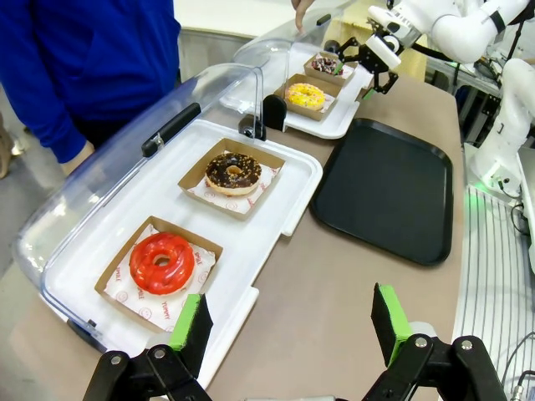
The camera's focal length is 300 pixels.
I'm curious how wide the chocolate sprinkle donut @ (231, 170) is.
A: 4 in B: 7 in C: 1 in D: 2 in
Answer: A
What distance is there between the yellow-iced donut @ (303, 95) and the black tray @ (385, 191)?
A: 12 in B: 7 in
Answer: A
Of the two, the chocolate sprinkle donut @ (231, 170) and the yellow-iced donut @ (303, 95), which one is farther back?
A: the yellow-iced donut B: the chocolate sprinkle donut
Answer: A
